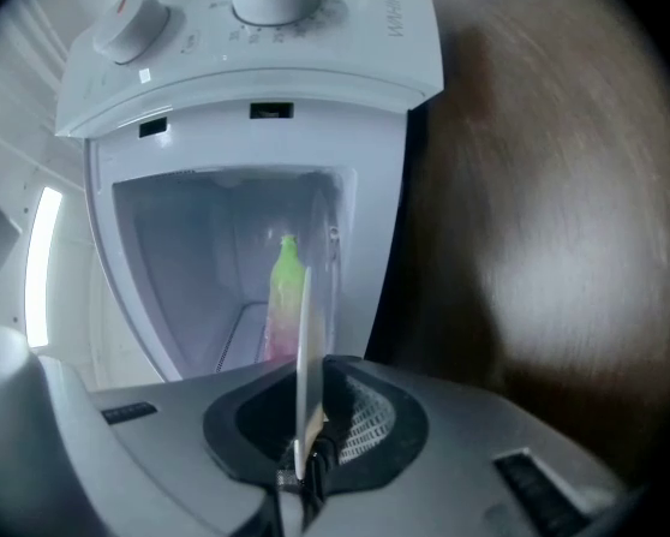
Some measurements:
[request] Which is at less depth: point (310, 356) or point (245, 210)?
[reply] point (310, 356)
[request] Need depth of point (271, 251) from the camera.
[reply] 0.375 m
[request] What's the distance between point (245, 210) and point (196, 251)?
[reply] 0.144 m
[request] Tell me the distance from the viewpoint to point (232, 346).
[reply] 0.285 m
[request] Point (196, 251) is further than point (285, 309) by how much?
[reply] 0.089 m
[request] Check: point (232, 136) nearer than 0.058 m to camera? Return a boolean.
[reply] false
